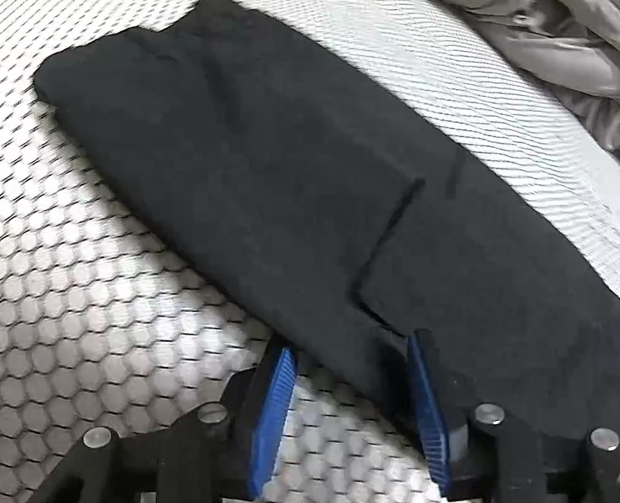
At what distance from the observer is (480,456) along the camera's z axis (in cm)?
6.7

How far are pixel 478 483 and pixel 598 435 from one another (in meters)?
0.031

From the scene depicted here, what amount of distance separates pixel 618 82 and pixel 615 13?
126 millimetres

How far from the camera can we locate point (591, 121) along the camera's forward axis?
1.823 feet

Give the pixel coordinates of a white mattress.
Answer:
[14, 251]

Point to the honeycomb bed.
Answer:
(14, 283)

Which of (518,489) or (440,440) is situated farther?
(440,440)

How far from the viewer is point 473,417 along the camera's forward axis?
7.7 centimetres

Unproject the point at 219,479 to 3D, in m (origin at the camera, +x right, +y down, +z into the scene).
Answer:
(-0.018, 0.043, 0.064)

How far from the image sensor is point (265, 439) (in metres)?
0.078

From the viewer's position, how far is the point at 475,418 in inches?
2.99

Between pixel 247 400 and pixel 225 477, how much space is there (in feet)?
0.080

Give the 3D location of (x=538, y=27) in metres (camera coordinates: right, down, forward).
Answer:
(0.354, -0.361, 0.477)

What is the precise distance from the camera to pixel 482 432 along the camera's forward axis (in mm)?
71

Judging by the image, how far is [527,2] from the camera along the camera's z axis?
1.496ft

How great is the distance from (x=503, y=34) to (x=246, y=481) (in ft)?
2.236

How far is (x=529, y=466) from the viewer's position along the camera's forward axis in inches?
2.30

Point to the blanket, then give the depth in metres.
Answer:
(587, 9), 0.406 metres
